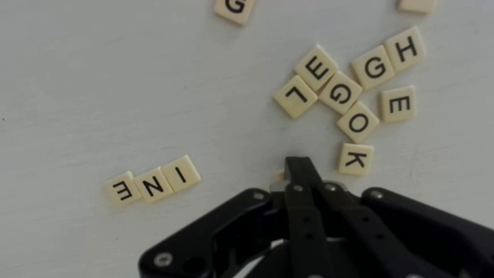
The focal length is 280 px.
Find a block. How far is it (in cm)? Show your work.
Position in the image: (357, 122)
Edge pixels: (346, 134), (370, 110)
Apparent span = sqrt((370 - 346)**2 + (134 - 110)**2) = 34 px
Physical span ~ 1.8 cm
Distance = focal length * physical span / apparent span = 280 * 1.8 / 34 = 14.8 cm
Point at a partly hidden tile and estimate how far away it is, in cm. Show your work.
Position in the image: (342, 91)
Edge pixels: (331, 107), (350, 78)
Apparent span = sqrt((350 - 331)**2 + (107 - 78)**2) = 35 px
Physical span ~ 1.9 cm
Distance = focal length * physical span / apparent span = 280 * 1.9 / 35 = 15.2 cm
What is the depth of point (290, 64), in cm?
15.8
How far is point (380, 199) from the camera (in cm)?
11.6
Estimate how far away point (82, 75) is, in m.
0.161
